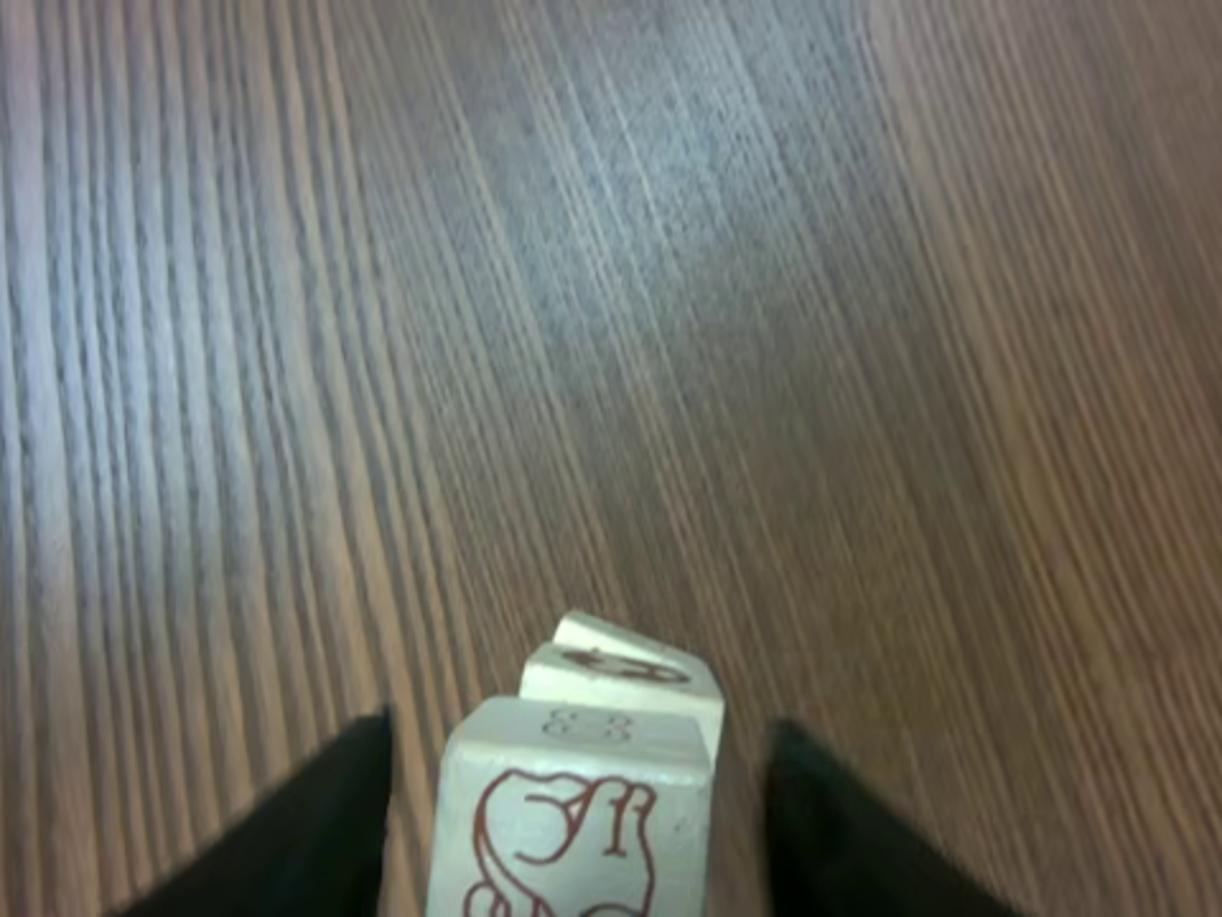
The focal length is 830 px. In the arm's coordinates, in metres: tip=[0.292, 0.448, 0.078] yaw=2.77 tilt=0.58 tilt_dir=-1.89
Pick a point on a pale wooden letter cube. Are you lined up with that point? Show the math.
Pale wooden letter cube: pixel (571, 836)
Spot straight below the gripper: (576, 759)
Error right in the image ≈ -0.001 m
Error up in the image ≈ -0.007 m
Image right, in the arm's axes = (cos(yaw), sin(yaw)) = (cos(2.77), sin(2.77)) = (-0.932, 0.363)
Image up, in the arm's axes = (-sin(yaw), cos(yaw)) = (-0.363, -0.932)
Move = error right × image right + error up × image up = -0.001 × (-0.932, 0.363) + (-0.007) × (-0.363, -0.932) = (0.003, 0.006) m
New position = tip + move = (0.292, 0.448) + (0.003, 0.006) = (0.295, 0.454) m
Length of the move = √(0.003² + 0.006²) = 0.007 m
Lined up (within 0.02 m)? 0.007 < 0.02, so yes
